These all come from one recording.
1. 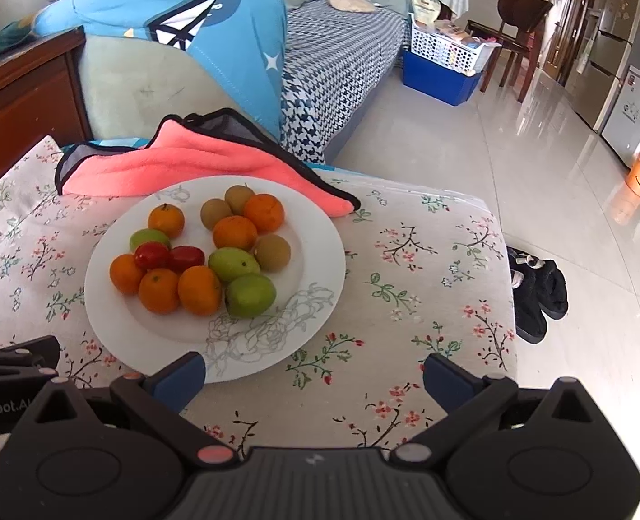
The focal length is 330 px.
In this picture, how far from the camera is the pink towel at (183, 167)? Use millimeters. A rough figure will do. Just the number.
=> 316
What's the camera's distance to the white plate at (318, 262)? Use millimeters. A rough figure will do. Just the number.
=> 252
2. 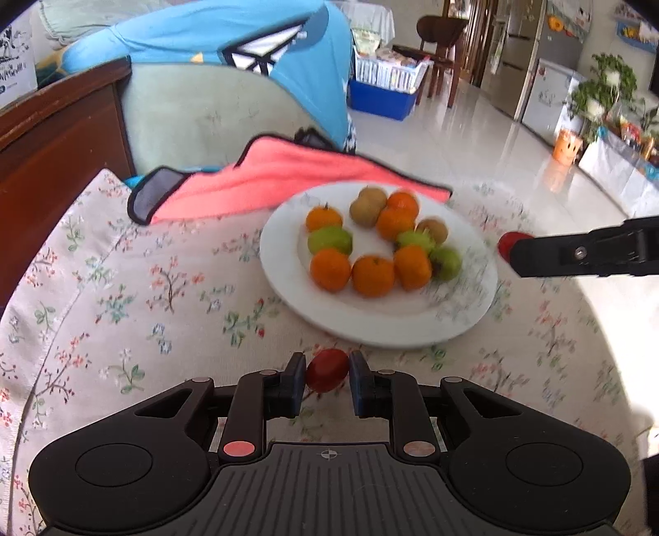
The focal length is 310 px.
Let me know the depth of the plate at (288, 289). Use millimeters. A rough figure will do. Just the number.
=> 216
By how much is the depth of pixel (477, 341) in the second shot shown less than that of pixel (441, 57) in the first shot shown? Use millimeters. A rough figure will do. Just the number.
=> 1122
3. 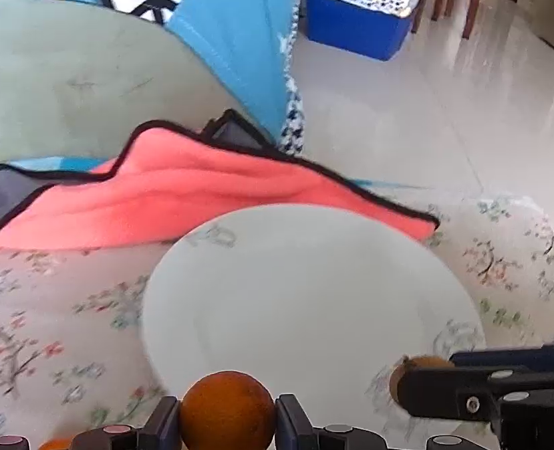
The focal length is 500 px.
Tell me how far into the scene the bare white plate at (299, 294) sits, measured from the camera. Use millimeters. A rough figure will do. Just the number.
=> 310
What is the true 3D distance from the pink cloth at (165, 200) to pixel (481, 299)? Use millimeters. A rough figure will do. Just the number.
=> 236
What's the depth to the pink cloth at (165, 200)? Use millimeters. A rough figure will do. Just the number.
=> 345
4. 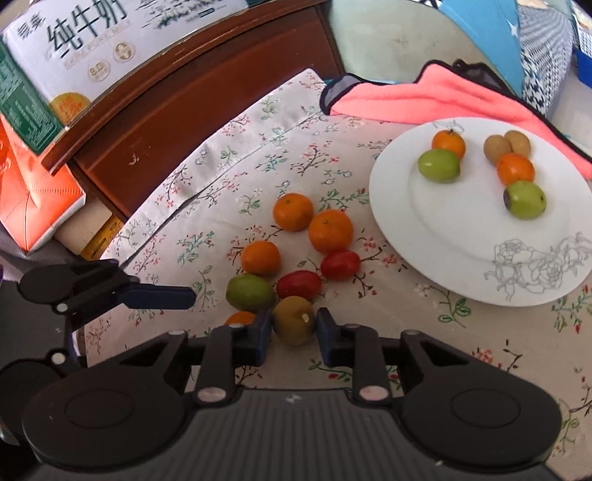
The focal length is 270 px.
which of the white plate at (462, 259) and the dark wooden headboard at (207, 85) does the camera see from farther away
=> dark wooden headboard
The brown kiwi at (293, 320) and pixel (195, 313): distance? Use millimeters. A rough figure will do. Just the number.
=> 120
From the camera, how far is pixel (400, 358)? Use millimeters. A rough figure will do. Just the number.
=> 85
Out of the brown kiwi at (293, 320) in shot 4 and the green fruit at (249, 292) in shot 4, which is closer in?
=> brown kiwi
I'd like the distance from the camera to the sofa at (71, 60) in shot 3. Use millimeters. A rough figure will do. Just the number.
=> 383
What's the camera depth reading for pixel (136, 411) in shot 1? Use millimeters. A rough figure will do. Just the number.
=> 64
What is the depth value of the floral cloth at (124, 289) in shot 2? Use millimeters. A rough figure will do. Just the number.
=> 219
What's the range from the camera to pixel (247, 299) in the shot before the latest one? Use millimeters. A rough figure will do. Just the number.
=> 301
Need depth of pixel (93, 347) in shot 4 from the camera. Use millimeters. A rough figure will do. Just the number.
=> 243
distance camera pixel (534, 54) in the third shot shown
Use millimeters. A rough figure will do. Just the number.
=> 2441
